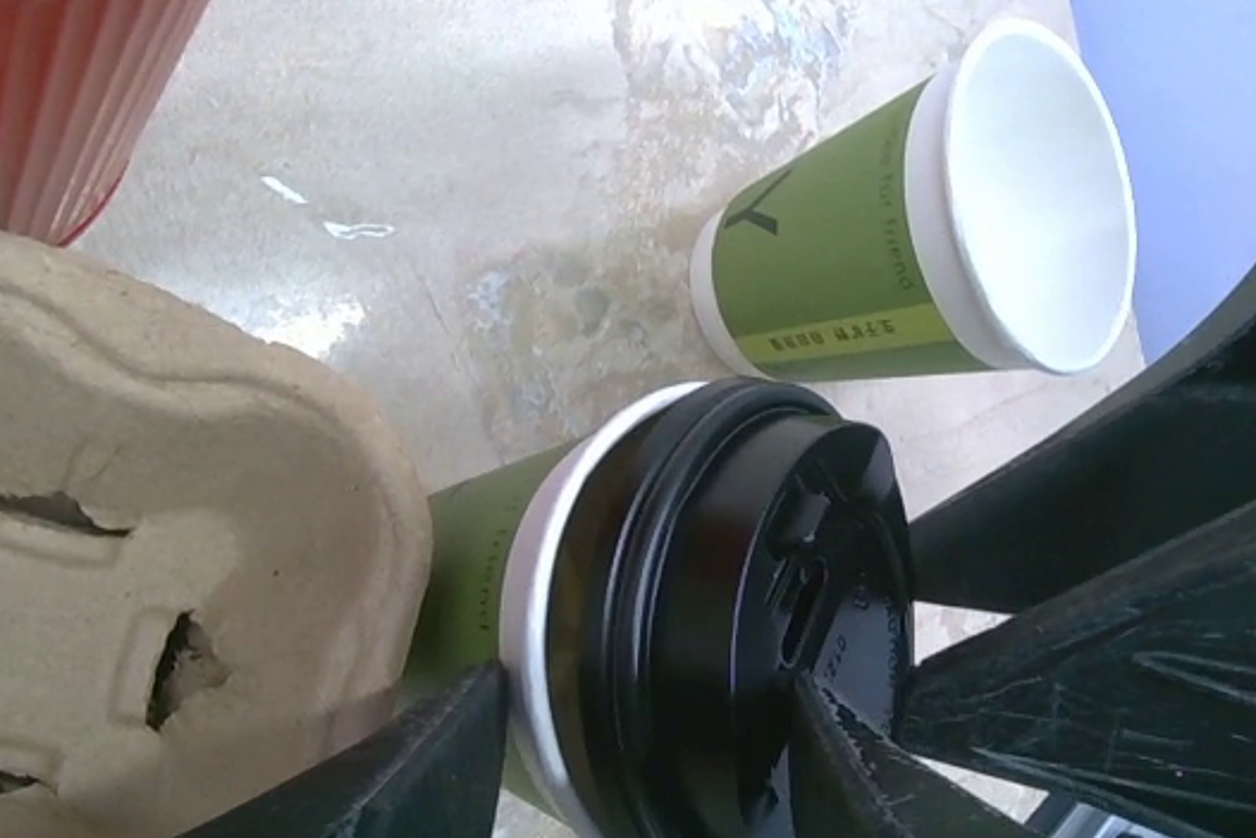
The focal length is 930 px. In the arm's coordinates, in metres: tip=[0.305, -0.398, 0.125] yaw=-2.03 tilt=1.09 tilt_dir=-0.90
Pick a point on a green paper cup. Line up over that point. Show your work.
Green paper cup: at (953, 237)
Where the gripper would land: (644, 691)
Error right in the image ≈ 0.088 m
Error up in the image ≈ 0.098 m
Image right, in the arm's axes = (cos(yaw), sin(yaw)) = (cos(-2.03), sin(-2.03)) = (-0.443, -0.896)
Image up, in the arm's axes = (-sin(yaw), cos(yaw)) = (0.896, -0.443)
Move = error right × image right + error up × image up = 0.088 × (-0.443, -0.896) + 0.098 × (0.896, -0.443) = (0.049, -0.122) m
Goal = tip + move = (0.305, -0.398) + (0.049, -0.122) = (0.354, -0.520) m
Distance to move = √(0.049² + (-0.122)²) = 0.131 m
Lined up already (within 0.02 m)? 0.131 ≥ 0.02, so no
